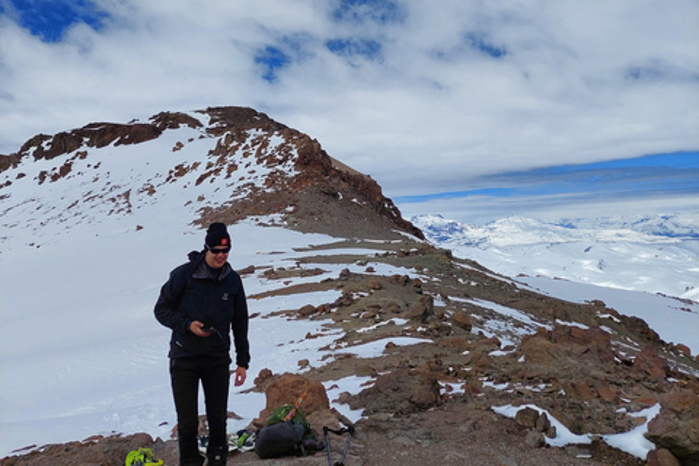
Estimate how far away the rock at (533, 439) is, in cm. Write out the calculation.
Edges: (524, 440), (545, 440)
True span ≈ 24.0 cm
Apparent span = 545 − 524 = 21 px
Focal length ≈ 510 px
Distance = focal length × true span ÷ apparent span = 510 × 24.0 ÷ 21 = 582.9 cm
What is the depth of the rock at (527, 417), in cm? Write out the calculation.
Edges: (514, 417), (538, 417)
True span ≈ 29.8 cm
Apparent span = 538 − 514 = 24 px
Distance = focal length × true span ÷ apparent span = 510 × 29.8 ÷ 24 = 633.2 cm
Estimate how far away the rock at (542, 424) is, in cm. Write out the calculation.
Edges: (544, 412), (544, 433)
True span ≈ 25.0 cm
Apparent span = 433 − 412 = 21 px
Distance = focal length × true span ÷ apparent span = 510 × 25.0 ÷ 21 = 607.1 cm
